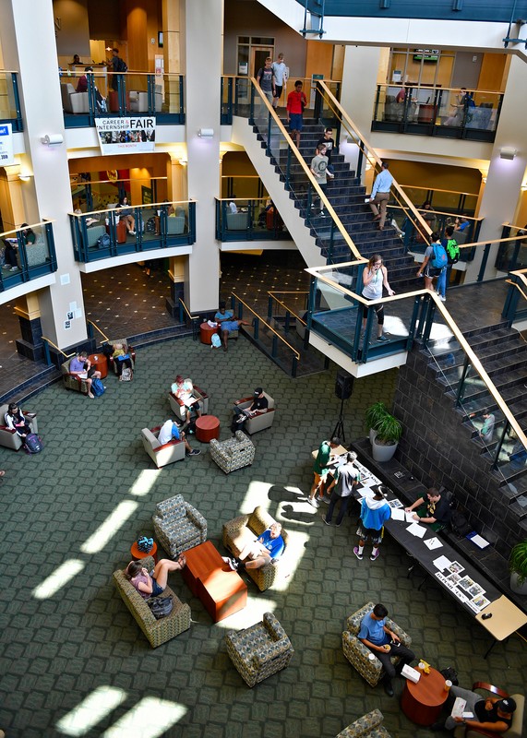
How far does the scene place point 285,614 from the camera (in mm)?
8992

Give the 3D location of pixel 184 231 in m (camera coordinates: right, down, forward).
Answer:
(-2.12, -3.69, 15.93)

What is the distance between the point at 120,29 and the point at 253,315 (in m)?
12.2

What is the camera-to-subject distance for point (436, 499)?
32.6 ft

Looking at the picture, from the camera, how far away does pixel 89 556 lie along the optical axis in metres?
9.73

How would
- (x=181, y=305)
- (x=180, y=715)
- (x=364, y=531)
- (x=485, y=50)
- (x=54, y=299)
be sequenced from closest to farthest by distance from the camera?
(x=180, y=715) < (x=364, y=531) < (x=485, y=50) < (x=54, y=299) < (x=181, y=305)

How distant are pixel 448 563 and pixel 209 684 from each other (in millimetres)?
4010

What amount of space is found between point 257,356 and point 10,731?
10.4 meters

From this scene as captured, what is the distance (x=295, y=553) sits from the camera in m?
10.1

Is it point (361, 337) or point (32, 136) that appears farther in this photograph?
point (32, 136)

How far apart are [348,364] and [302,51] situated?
47.6 feet

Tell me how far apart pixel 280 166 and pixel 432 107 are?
544 cm

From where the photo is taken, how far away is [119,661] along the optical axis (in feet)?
26.8

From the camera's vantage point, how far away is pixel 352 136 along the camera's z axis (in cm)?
1455

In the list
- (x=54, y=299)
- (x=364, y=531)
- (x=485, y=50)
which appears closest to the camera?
(x=364, y=531)

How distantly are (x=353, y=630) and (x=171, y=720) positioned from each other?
8.78ft

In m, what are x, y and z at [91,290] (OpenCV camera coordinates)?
(-5.47, -2.52, 18.97)

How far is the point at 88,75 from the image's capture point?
13250mm

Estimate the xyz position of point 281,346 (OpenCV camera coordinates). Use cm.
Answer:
(47, -61, 1608)

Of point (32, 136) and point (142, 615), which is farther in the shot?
point (32, 136)

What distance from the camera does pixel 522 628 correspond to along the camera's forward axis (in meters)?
8.95

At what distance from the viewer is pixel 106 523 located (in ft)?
34.1

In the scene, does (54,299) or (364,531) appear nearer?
(364,531)
